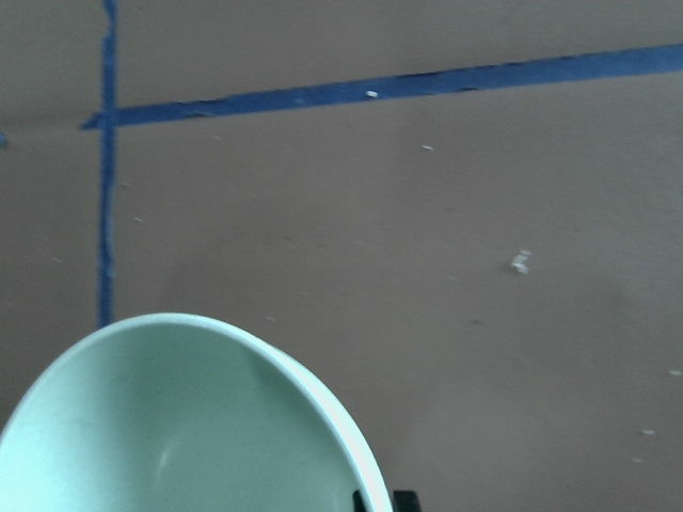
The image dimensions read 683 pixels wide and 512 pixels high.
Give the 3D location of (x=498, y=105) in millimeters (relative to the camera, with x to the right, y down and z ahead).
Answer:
(65, -62, 206)

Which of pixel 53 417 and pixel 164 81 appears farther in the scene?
pixel 164 81

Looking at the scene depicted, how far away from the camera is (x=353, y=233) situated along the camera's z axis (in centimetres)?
22.4

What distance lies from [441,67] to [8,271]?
0.873ft

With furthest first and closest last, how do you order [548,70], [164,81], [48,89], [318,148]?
[48,89] > [164,81] > [318,148] > [548,70]

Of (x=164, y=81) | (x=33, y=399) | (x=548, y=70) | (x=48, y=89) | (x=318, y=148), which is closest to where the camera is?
(x=33, y=399)

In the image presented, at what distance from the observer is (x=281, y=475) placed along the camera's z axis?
0.622ft

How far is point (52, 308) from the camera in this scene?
0.908 feet

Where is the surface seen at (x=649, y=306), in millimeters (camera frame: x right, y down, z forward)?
(116, 20, 187)

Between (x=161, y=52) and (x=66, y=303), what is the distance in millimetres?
146

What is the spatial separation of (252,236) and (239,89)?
2.90 inches

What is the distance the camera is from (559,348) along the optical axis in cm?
19.6

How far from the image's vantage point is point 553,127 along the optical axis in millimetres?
199

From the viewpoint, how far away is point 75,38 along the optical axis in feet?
0.913

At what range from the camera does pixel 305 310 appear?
23.0 cm

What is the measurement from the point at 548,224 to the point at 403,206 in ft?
0.195

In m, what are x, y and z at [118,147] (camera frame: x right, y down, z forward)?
(-0.121, -0.058, 0.267)

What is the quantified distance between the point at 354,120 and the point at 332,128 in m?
0.011

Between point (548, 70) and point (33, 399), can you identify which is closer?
point (33, 399)

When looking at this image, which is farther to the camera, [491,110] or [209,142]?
[209,142]

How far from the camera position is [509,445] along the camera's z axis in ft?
0.658

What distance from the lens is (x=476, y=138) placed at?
0.208m

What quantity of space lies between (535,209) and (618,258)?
0.036m
